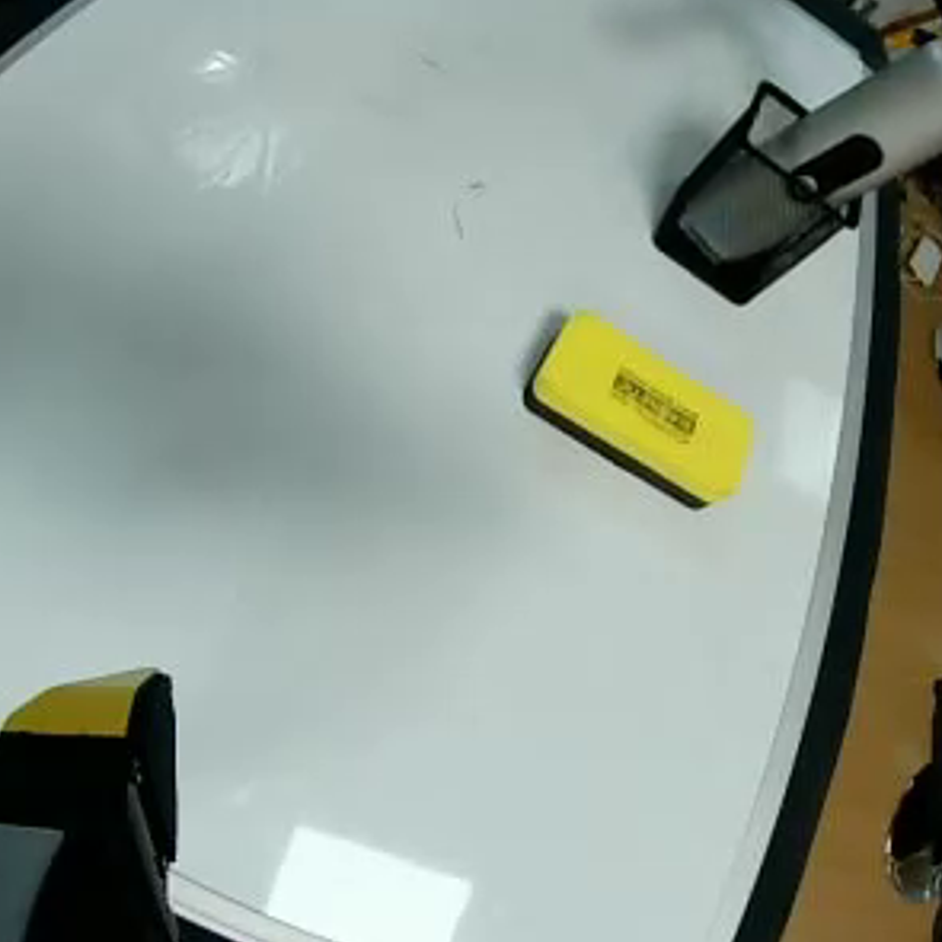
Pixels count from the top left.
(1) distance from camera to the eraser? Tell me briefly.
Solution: That's 31.2 cm.
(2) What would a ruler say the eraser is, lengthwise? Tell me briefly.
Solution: Maybe 11.4 cm.
